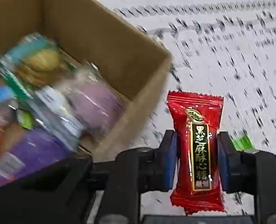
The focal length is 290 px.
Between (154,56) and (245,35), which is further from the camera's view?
(245,35)

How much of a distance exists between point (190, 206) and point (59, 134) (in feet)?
0.446

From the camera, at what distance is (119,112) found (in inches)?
9.55

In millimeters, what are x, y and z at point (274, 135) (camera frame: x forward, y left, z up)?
(296, -151, -30)

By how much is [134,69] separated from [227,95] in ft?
0.410

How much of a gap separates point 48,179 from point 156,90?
13.6cm

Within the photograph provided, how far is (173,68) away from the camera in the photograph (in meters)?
0.311

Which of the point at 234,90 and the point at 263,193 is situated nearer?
the point at 263,193

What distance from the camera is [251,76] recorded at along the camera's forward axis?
32.3 centimetres

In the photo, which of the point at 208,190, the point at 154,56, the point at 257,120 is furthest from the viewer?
the point at 257,120

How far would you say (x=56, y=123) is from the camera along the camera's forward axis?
0.233 m

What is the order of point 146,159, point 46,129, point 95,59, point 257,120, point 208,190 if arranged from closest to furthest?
point 146,159, point 208,190, point 46,129, point 95,59, point 257,120

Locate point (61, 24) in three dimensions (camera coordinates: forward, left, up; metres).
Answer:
(0.261, 0.076, 0.081)

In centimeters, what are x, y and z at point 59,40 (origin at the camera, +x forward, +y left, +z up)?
(28.5, 8.4, 7.0)

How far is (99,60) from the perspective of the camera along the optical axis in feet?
0.872

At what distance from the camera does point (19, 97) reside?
237 mm

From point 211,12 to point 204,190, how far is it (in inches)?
11.52

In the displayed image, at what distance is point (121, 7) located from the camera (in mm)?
332

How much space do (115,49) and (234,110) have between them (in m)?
0.150

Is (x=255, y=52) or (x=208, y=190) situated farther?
(x=255, y=52)

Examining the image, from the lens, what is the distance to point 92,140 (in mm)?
256

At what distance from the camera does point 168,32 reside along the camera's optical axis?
33.3 cm

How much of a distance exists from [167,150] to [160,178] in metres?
0.018
